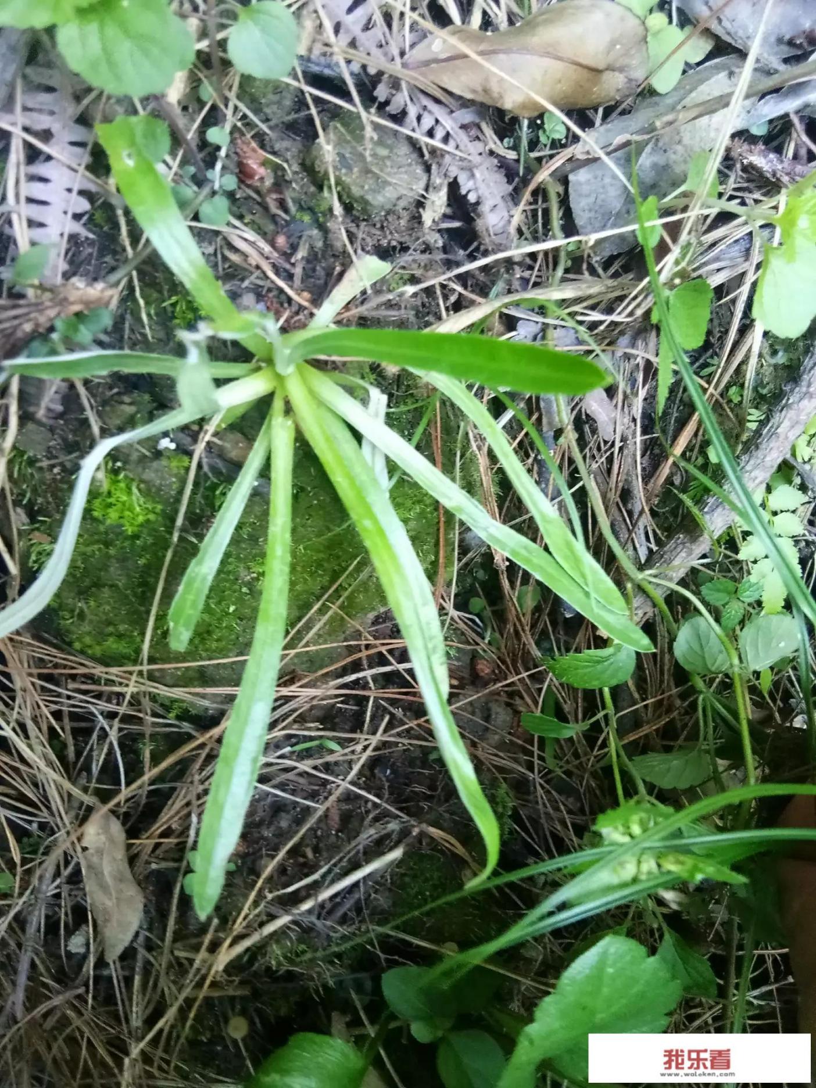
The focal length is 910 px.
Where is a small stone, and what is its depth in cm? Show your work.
Position in the image: (370, 167)
Edges: (319, 140), (422, 194)
Size in pixels = sqrt((422 - 319)^2 + (194 - 140)^2) = 116 px
True size: about 2.9 cm
Distance = focal length * true size / size in pixels = 910 * 2.9 / 116 = 22.8 cm
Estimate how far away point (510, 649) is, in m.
0.27
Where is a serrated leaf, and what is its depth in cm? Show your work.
Position in the image: (594, 667)
Edges: (551, 671), (633, 662)
Size in pixels = sqrt((633 - 551)^2 + (671 - 662)^2) = 82 px
True size: about 2.1 cm
Distance = focal length * true size / size in pixels = 910 * 2.1 / 82 = 23.3 cm
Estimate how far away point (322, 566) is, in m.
0.24
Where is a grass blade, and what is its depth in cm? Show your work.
Position in the image: (253, 688)
Edges: (204, 914), (279, 396)
Size in pixels = sqrt((279 - 204)^2 + (914 - 396)^2) = 523 px
True size: about 11.4 cm
Distance = focal length * true size / size in pixels = 910 * 11.4 / 523 = 19.8 cm
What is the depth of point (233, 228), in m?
0.22
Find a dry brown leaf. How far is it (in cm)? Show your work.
Position in the image: (110, 883)
Edges: (99, 813), (120, 954)
Size in pixels = sqrt((120 - 99)^2 + (954 - 813)^2) = 143 px
True size: about 3.8 cm
Distance = focal length * true size / size in pixels = 910 * 3.8 / 143 = 24.2 cm
